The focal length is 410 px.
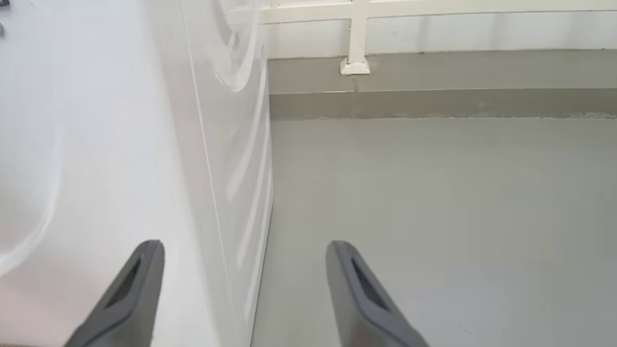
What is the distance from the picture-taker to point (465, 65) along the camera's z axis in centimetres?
107.0

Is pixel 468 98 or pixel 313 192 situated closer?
pixel 313 192

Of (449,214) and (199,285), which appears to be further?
(449,214)

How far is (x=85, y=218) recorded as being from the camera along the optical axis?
0.254m

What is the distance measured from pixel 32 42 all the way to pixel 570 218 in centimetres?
77.2

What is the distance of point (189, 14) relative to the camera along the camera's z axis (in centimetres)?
23.0

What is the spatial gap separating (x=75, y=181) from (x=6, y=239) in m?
0.124

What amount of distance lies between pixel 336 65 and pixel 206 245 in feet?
2.779

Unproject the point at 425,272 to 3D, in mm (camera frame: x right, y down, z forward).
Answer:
(164, 143, 626)

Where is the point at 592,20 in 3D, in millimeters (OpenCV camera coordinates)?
(670, -366, 1102)

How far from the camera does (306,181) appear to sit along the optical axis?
0.789 m

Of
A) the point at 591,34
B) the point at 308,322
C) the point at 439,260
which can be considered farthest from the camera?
the point at 591,34

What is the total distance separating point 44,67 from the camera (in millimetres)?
210

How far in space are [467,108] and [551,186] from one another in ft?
0.876

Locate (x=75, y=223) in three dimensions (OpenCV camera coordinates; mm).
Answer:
(-160, 34, 257)

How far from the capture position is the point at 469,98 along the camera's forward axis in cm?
97.3

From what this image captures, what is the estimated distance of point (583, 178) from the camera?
80.6 cm

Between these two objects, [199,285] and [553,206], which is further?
[553,206]

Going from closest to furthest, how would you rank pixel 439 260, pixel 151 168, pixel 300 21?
pixel 151 168 < pixel 439 260 < pixel 300 21

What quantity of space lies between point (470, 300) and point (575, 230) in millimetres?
234

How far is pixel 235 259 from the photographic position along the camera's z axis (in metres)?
0.376

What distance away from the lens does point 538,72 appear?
40.31 inches

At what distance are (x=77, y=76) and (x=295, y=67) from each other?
889 mm
